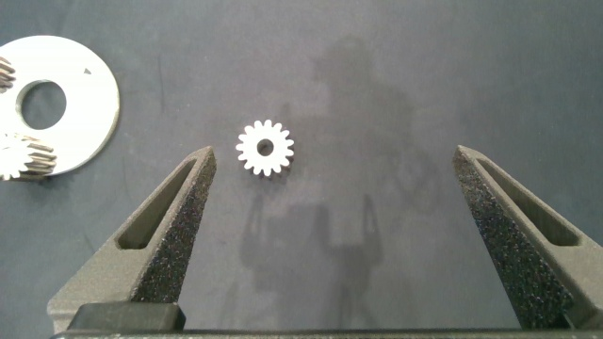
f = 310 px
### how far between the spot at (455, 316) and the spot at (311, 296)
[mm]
138 mm

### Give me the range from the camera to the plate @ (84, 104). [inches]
11.5 in

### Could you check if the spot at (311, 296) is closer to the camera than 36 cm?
yep

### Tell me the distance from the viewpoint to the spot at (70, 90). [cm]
29.4 cm

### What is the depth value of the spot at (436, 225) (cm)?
29.7 cm

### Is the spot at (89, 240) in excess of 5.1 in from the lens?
yep

